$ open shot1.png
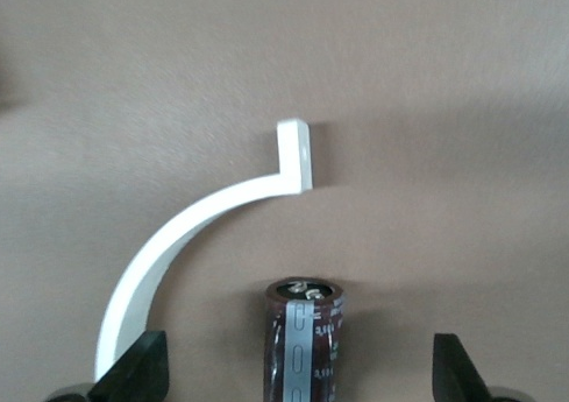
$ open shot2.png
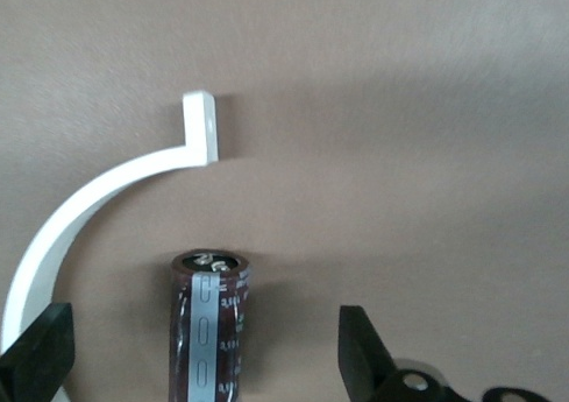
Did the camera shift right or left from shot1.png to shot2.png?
right
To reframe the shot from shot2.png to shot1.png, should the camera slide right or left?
left
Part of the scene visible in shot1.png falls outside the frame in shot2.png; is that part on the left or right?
left
